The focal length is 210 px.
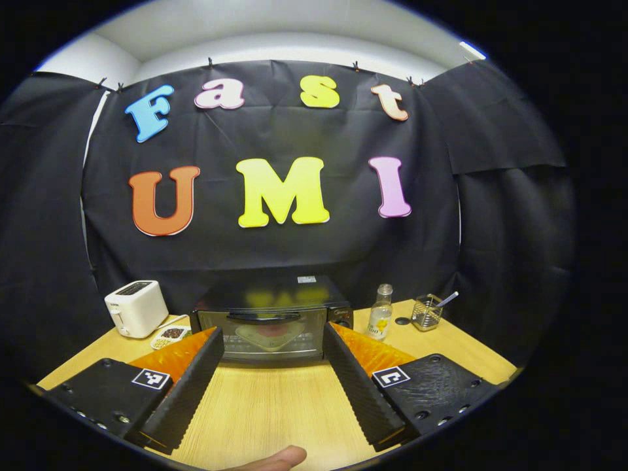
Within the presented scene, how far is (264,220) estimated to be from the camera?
0.748 m

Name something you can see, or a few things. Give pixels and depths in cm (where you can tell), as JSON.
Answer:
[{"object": "clear bottle", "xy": [379, 314]}, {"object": "wire holder", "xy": [426, 312]}, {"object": "white toaster", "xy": [136, 307], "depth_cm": 39.1}, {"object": "wooden counter", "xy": [263, 412]}]

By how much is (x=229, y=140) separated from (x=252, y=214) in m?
0.368

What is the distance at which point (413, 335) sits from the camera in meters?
0.512

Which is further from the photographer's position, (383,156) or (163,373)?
(383,156)

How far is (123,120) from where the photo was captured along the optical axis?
0.512 meters

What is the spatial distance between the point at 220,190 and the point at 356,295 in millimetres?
730

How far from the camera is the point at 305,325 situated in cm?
39.8

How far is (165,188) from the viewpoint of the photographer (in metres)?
0.644

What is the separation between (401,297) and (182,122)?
1330 mm

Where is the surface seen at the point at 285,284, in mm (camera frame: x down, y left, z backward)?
(148, 72, -532)

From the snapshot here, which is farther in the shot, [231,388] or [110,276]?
[110,276]

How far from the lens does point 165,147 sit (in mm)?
622

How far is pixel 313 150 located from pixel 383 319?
744 millimetres

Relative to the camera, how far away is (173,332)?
0.448 metres

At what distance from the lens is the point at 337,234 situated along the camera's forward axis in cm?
80.2

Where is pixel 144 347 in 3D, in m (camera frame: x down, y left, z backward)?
(0.365, 0.452, -0.356)

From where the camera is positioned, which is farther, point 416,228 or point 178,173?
point 416,228
